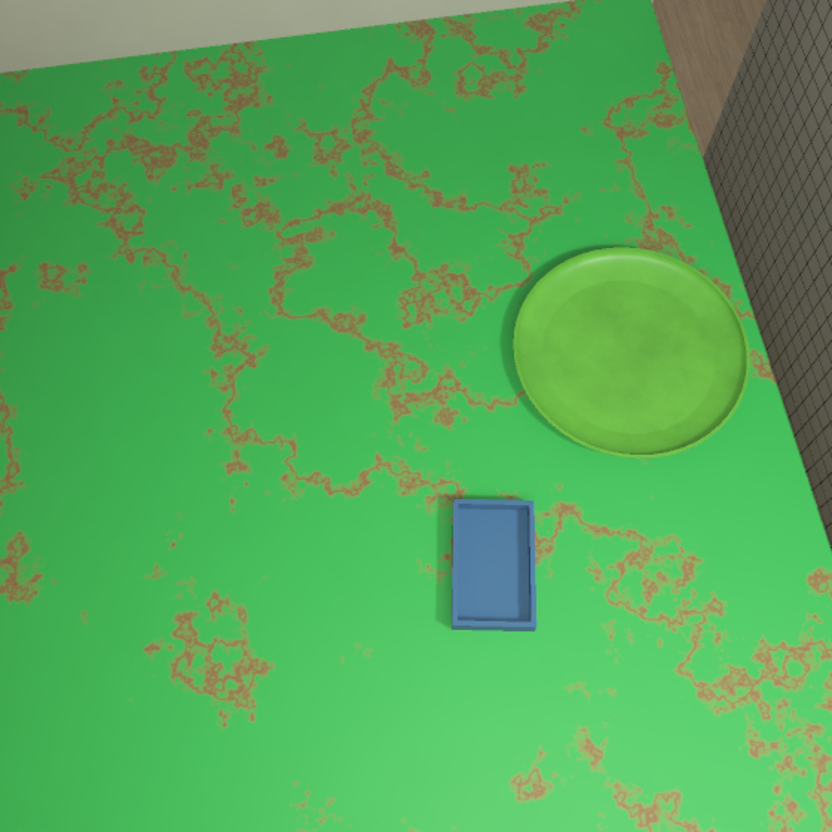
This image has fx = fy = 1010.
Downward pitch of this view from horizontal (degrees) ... 67
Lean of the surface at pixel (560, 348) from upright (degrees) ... 90
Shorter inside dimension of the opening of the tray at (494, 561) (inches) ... 3
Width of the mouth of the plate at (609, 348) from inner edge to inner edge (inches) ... 9
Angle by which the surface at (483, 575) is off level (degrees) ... 0
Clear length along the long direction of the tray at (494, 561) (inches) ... 4
